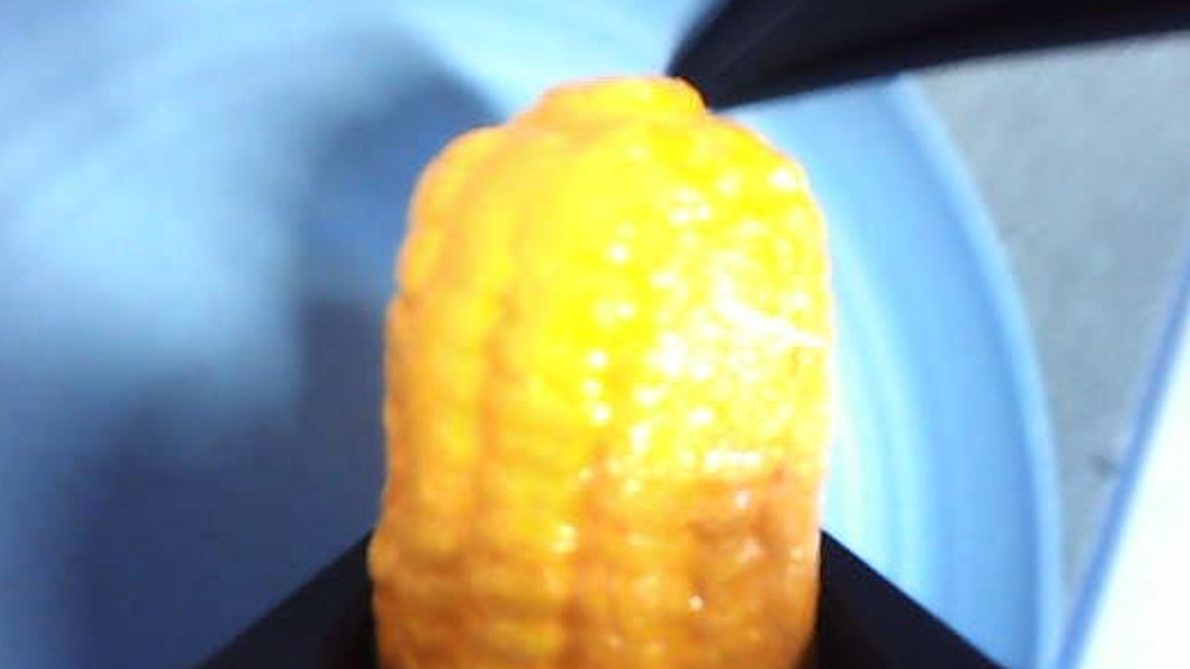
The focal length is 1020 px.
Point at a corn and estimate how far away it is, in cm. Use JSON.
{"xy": [614, 429], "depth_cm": 8.1}
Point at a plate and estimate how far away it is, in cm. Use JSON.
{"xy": [129, 201], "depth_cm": 15.7}
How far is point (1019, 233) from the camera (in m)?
0.314
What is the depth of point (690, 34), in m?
0.131
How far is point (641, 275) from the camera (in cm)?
8.2
